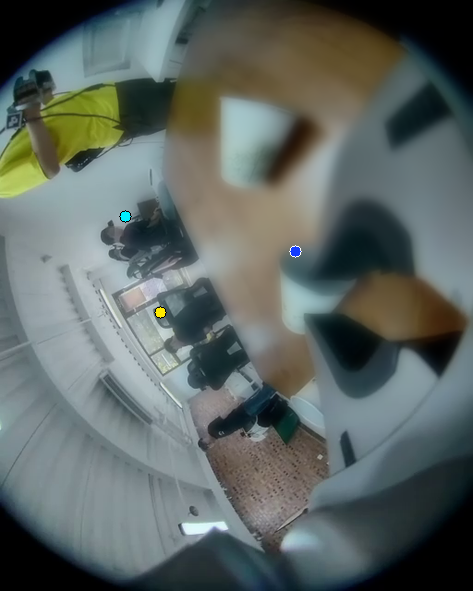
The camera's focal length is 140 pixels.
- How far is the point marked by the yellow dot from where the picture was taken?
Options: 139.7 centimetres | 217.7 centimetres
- 139.7 centimetres
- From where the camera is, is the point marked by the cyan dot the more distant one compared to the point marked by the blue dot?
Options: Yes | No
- Yes
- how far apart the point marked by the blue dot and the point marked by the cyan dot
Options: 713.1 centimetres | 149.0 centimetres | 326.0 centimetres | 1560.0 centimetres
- 326.0 centimetres
